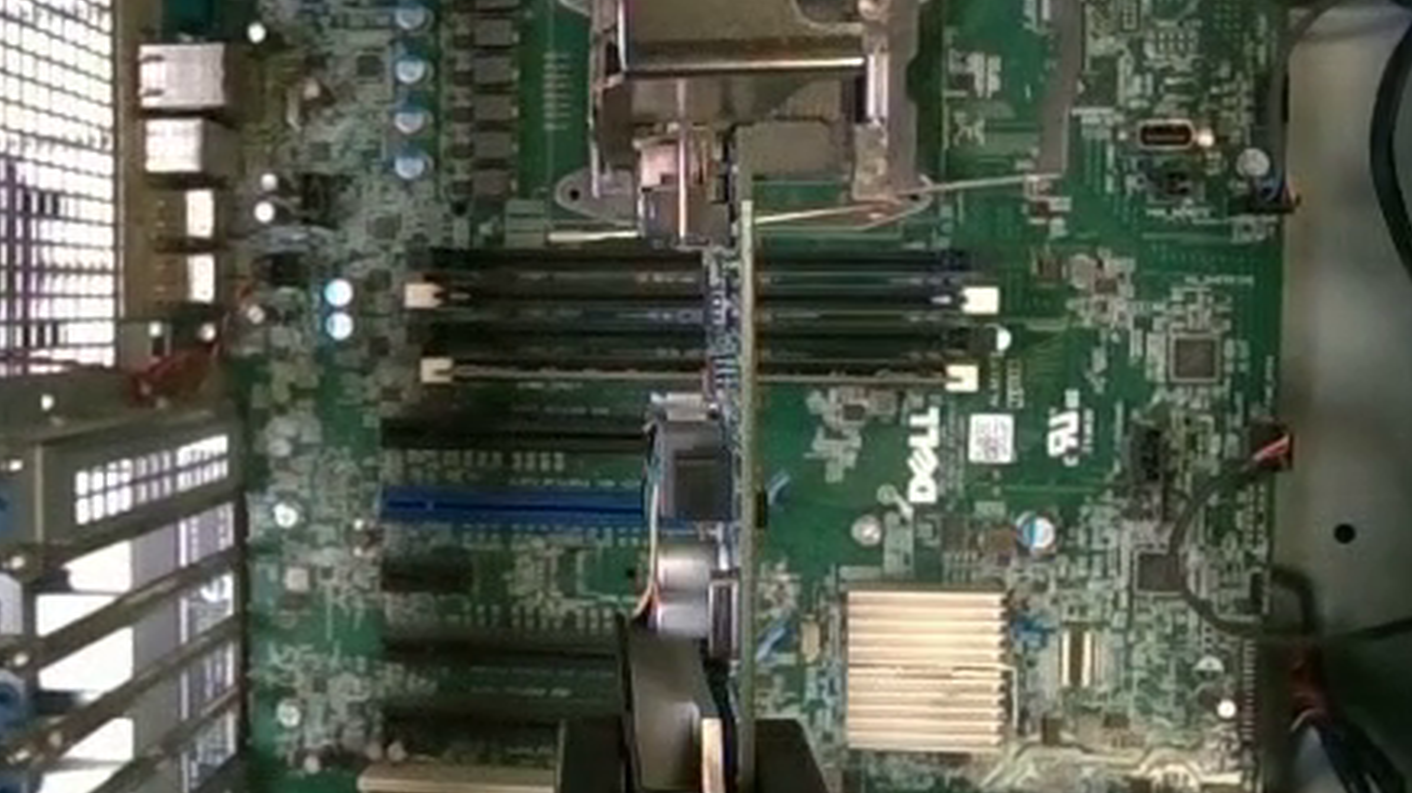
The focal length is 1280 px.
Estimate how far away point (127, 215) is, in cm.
33.6
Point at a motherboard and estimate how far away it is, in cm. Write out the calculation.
Location: (1018, 357)
Endpoints: (220, 299), (1276, 316)
Span in pixels = sqrt((1276 - 220)**2 + (316 - 299)**2) = 1056 px
Physical span ~ 28.6 cm
Distance = focal length * physical span / span in pixels = 1280 * 28.6 / 1056 = 34.7 cm
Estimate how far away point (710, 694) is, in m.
0.142
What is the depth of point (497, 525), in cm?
36.1
